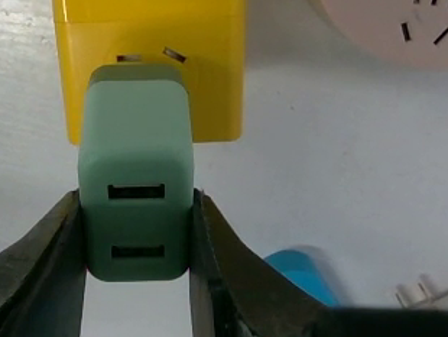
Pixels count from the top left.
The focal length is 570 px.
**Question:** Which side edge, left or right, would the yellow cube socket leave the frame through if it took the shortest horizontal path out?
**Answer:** left

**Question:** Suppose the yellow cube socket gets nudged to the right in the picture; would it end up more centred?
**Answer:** yes

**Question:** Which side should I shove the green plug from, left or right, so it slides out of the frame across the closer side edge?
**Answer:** right

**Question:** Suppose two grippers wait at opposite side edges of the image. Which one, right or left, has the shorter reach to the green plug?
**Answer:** left

